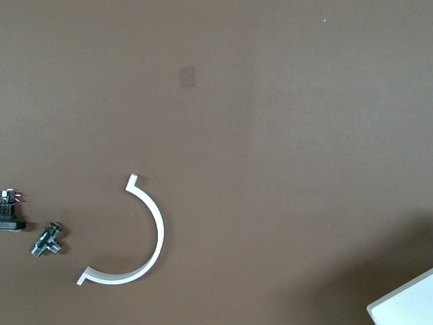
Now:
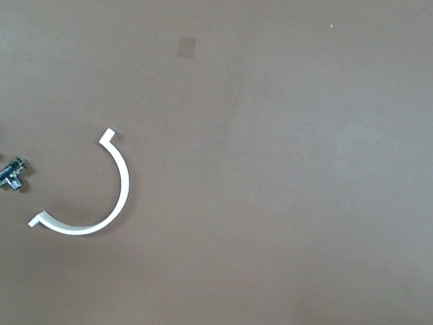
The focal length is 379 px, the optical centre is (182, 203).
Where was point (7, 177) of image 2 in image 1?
[45, 243]
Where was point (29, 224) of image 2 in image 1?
[77, 284]
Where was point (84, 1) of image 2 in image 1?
[78, 58]
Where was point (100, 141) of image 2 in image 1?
[126, 187]
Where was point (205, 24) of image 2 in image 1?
[200, 51]
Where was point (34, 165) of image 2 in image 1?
[68, 225]
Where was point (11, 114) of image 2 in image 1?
[35, 183]
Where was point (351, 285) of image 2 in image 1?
[404, 267]
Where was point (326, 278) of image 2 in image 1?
[377, 266]
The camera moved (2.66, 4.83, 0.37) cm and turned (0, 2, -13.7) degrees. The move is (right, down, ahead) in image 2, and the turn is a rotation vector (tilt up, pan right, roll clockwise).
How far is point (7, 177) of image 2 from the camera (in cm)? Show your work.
In image 1: (45, 243)
Lens distortion: small
Corrected for the turn = (45, 243) rotated by (0, -2, 13.7) degrees = (24, 208)
Shift in y = 208 - 177 = 31 px
Pixels from centre = 208 - 203 = 5 px
Depth = (focal length * move down - pixels from centre * move ahead) / shift = (379 * 4.83 - 5 * 0.37) / 31 = (1830.57 - 1.85) / 31 = 1828.72 / 31 = 59.0 cm
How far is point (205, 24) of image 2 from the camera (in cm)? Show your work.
In image 1: (200, 51)
Lens distortion: small
Corrected for the turn = (200, 51) rotated by (0, -2, 13.7) degrees = (222, 58)
Shift in y = 58 - 24 = 34 px
Pixels from centre = 58 - 203 = -145 px
Depth = (focal length * move down - pixels from centre * move ahead) / shift = (379 * 4.83 - (-145) * 0.37) / 34 = (1830.57 - (-53.65)) / 34 = 1884.22 / 34 = 55.4 cm
